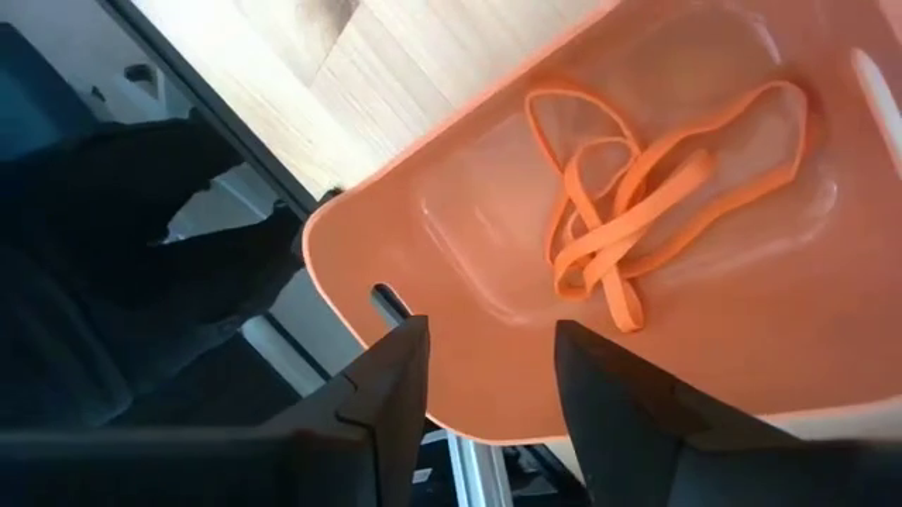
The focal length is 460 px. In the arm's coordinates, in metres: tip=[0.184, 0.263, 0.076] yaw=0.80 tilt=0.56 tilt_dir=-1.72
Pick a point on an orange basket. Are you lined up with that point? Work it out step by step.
Orange basket: pixel (771, 300)
Going straight down, the gripper lands at: (570, 209)
Offset right in the image ~ 0.063 m
Offset up in the image ~ -0.009 m
Image right, in the arm's axes = (cos(yaw), sin(yaw)) = (cos(0.80), sin(0.80)) = (0.697, 0.717)
Image up, in the arm's axes = (-sin(yaw), cos(yaw)) = (-0.717, 0.697)
Move = offset right * image right + offset up * image up = 0.063 * (0.697, 0.717) + (-0.009) * (-0.717, 0.697) = (0.050, 0.039) m
New position = tip + move = (0.184, 0.263) + (0.050, 0.039) = (0.234, 0.302) m
Length of the move = sqrt(0.050**2 + 0.039**2) = 0.063 m
Lined up (within 0.02 m)? 0.063 >= 0.02, so no
